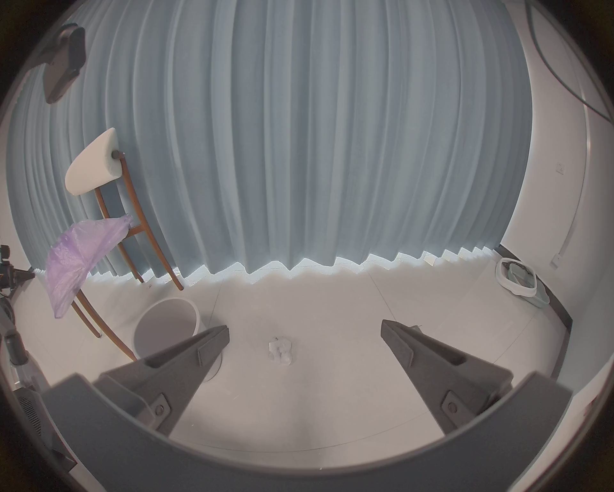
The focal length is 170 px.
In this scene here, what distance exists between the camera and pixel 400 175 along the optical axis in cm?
65.8

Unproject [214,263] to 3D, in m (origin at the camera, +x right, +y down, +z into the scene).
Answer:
(-0.469, 0.080, 0.780)

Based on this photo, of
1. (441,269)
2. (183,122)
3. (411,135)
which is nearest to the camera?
(183,122)

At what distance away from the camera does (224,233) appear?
0.766 metres

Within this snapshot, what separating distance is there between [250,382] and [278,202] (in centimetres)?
69.6

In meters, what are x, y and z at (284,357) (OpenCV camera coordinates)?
(-0.072, 0.366, 0.491)

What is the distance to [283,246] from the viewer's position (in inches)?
32.26

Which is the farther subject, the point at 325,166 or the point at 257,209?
the point at 257,209

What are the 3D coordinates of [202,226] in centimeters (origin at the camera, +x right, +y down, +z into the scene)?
(-46.3, -9.4, 66.6)

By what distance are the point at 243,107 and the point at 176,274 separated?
2.860 feet

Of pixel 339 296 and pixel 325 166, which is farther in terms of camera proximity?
pixel 339 296

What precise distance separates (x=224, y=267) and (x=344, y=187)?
0.722 m

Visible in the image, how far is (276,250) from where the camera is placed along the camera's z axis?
864mm

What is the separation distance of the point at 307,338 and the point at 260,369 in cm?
20.1

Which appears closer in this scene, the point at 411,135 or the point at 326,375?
the point at 326,375

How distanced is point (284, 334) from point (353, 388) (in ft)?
1.034

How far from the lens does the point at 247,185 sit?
0.630 metres

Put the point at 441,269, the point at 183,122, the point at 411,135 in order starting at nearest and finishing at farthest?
the point at 183,122
the point at 411,135
the point at 441,269

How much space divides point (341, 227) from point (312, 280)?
30.1 cm

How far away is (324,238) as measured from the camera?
803 mm

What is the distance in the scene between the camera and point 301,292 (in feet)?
2.519

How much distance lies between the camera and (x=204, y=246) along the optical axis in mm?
708

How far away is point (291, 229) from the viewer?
0.730 metres
